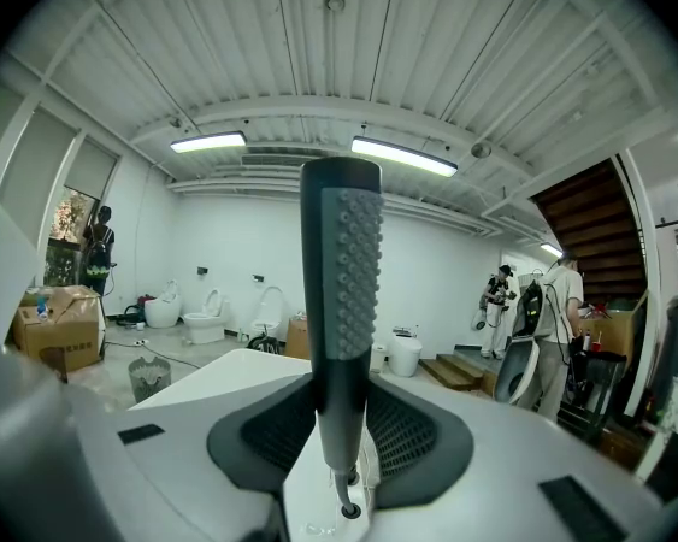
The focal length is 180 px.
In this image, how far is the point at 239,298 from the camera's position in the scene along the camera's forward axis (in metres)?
3.488

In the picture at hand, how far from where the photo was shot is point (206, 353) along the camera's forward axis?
2332mm

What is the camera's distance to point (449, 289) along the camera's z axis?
3720 mm

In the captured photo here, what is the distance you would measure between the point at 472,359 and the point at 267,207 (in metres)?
5.381

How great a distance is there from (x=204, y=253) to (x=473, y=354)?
253.99 inches

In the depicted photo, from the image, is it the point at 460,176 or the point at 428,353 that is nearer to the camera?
the point at 460,176

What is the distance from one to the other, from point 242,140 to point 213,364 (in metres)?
2.874

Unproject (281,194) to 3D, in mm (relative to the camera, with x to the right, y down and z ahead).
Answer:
(-1250, -1681, 3752)

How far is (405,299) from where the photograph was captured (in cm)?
364.5

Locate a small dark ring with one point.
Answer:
[351, 510]

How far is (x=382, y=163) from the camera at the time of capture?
294.3 centimetres

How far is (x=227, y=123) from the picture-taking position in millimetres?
2215

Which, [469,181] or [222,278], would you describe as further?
[222,278]

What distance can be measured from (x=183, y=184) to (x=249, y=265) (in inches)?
101.72

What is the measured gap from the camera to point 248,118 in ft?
7.110

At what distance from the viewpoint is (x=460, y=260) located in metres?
3.808

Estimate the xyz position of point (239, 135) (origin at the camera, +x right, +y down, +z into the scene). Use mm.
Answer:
(-1401, -1954, 2086)
